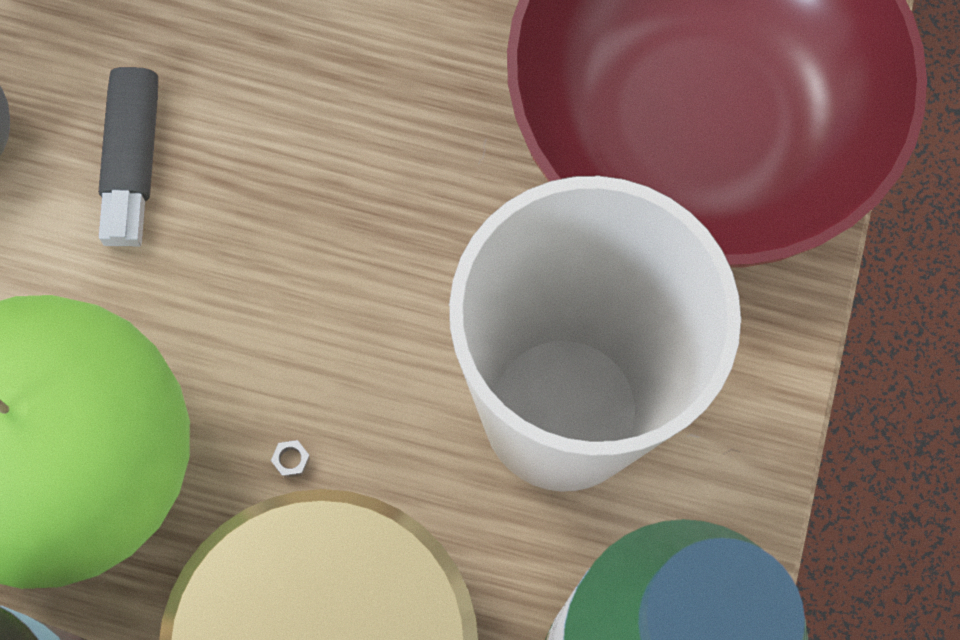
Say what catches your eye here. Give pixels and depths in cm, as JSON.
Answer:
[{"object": "cup", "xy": [591, 327], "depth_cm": 44.7}, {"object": "nut", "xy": [288, 447], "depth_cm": 44.9}]

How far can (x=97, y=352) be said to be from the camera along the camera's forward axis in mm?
393

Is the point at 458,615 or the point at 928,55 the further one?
the point at 928,55

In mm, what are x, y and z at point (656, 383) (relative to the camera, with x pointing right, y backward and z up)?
(50, -428, -18)

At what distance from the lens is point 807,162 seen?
1.563 ft

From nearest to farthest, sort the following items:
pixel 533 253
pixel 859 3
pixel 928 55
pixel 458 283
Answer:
pixel 458 283, pixel 533 253, pixel 859 3, pixel 928 55

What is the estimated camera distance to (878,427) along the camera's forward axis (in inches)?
46.65

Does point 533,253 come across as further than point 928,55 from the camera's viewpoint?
No

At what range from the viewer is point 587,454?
35.0 centimetres

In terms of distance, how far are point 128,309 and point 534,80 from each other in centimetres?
14.2

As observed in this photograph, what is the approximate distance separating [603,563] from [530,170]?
0.582 feet

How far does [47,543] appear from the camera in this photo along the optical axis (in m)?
0.385

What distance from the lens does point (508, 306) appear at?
41.6cm

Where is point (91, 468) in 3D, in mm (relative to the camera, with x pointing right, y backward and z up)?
(-97, -383, -37)

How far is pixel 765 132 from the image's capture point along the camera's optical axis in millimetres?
481

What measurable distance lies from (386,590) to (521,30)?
17.0cm

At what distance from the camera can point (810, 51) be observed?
485 mm

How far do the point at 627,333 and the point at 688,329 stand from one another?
0.146 feet
